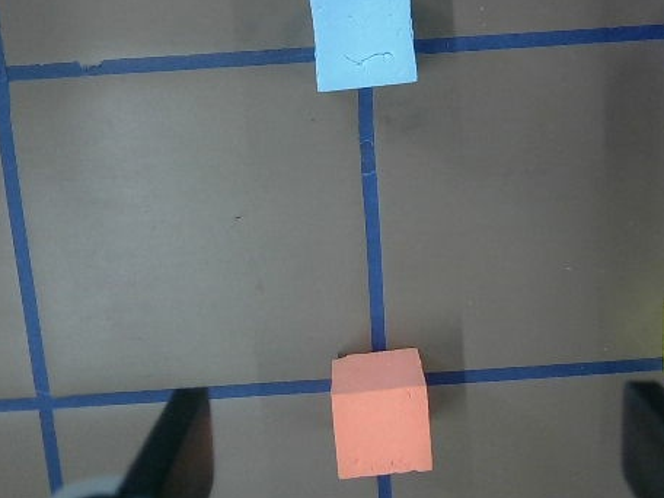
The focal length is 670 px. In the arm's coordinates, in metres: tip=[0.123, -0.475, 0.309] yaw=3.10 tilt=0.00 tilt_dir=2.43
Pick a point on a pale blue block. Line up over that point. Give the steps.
Pale blue block: pixel (364, 45)
Spot straight below the gripper: (380, 196)
Offset right in the picture ≈ -0.009 m
Offset up in the picture ≈ 0.101 m
Picture right, in the arm's axes = (cos(yaw), sin(yaw)) = (cos(3.10), sin(3.10)) = (-0.999, 0.042)
Picture up, in the arm's axes = (-sin(yaw), cos(yaw)) = (-0.042, -0.999)
Move = offset right · picture right + offset up · picture up = -0.009 · (-0.999, 0.042) + 0.101 · (-0.042, -0.999) = (0.005, -0.101) m
Target = tip + move = (0.123, -0.475) + (0.005, -0.101) = (0.128, -0.576) m
Length of the move = √(0.005² + (-0.101)²) = 0.101 m
Already lined up (within 0.02 m)? 0.101 ≥ 0.02, so no
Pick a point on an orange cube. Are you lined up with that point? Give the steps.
Orange cube: pixel (377, 388)
Spot straight below the gripper: (380, 196)
Offset right in the picture ≈ -0.005 m
Offset up in the picture ≈ -0.116 m
Picture right, in the arm's axes = (cos(yaw), sin(yaw)) = (cos(3.10), sin(3.10)) = (-0.999, 0.042)
Picture up, in the arm's axes = (-sin(yaw), cos(yaw)) = (-0.042, -0.999)
Move = offset right · picture right + offset up · picture up = -0.005 · (-0.999, 0.042) + (-0.116) · (-0.042, -0.999) = (0.010, 0.116) m
Target = tip + move = (0.123, -0.475) + (0.010, 0.116) = (0.133, -0.359) m
Length of the move = √(0.010² + 0.116²) = 0.116 m
Lined up (within 0.02 m)? 0.116 ≥ 0.02, so no
